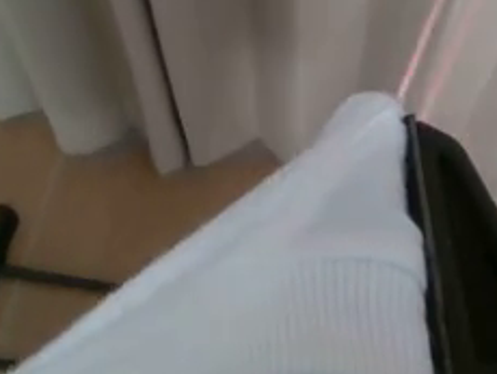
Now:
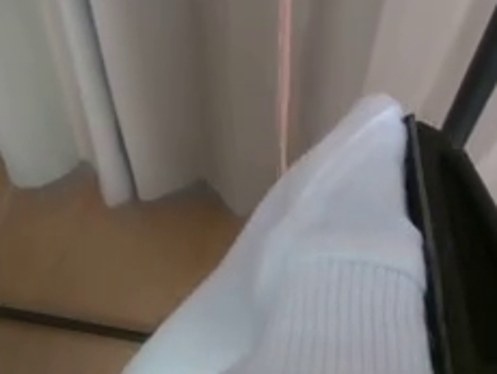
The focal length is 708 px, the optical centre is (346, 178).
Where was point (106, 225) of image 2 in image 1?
[160, 192]
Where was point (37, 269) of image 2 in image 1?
[95, 236]
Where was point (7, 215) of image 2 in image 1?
[60, 181]
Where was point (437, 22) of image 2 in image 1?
out of view
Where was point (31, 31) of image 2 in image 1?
out of view
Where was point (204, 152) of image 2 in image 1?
[258, 113]
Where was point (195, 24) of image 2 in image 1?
out of view
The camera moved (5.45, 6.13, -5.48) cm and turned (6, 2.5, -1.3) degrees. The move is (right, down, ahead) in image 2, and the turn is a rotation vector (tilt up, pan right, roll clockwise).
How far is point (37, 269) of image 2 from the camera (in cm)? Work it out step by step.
Same point in image 1: (95, 236)
Lens distortion: small
Corrected for the turn = (95, 236) rotated by (-6, -2.5, 1.3) degrees = (54, 307)
Disparity in y = 307 - 269 = 38 px
Pixels from centre = 307 - 178 = 129 px
Depth = (focal length * move down - pixels from centre * move ahead) / disparity = (708 * 6.13 - 129 * (-5.48)) / 38 = (4340.04 - (-706.92)) / 38 = 5046.96 / 38 = 132.8 cm
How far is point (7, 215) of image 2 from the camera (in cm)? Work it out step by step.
Same point in image 1: (60, 181)
Lens distortion: small
Corrected for the turn = (60, 181) rotated by (-6, -2.5, 1.3) degrees = (21, 249)
Disparity in y = 249 - 215 = 34 px
Pixels from centre = 249 - 178 = 71 px
Depth = (focal length * move down - pixels from centre * move ahead) / disparity = (708 * 6.13 - 71 * (-5.48)) / 34 = (4340.04 - (-389.08)) / 34 = 4729.12 / 34 = 139.1 cm
